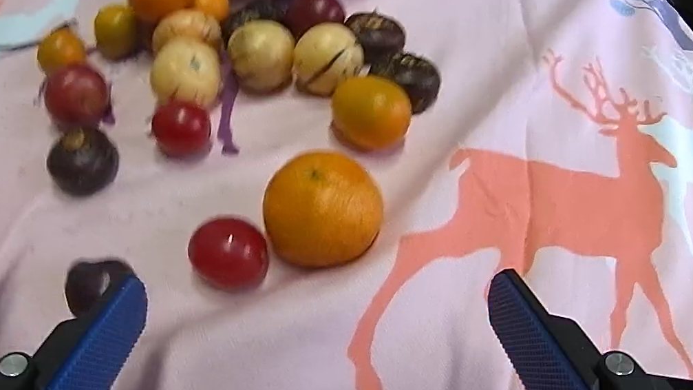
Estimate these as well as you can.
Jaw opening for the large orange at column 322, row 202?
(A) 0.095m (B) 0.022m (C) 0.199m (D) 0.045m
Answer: D
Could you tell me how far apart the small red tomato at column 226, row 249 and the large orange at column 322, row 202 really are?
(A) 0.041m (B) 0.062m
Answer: A
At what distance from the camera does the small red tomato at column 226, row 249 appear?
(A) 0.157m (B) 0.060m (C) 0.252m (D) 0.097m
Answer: A
